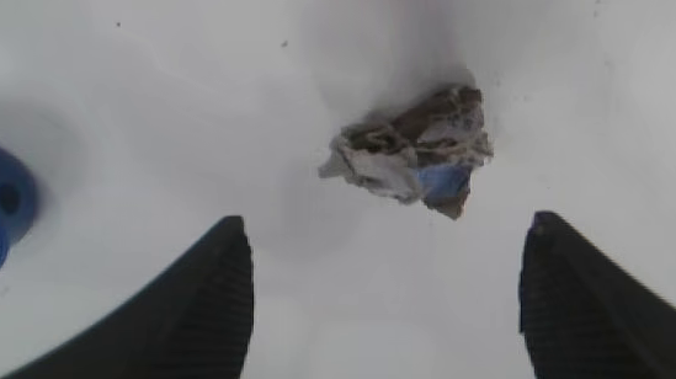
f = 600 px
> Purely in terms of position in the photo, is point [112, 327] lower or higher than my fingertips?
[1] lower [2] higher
1
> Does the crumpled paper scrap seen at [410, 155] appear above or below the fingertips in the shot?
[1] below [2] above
2
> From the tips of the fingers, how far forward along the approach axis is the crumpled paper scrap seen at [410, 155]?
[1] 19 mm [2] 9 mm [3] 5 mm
1
